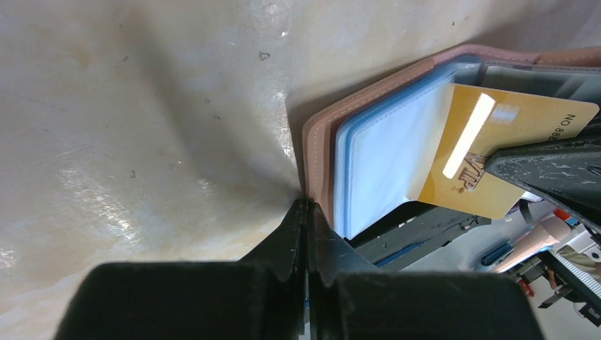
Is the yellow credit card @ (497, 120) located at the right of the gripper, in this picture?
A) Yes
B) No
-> A
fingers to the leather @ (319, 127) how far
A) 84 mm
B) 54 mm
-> B
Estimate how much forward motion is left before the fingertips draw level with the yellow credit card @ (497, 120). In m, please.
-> 0.019 m
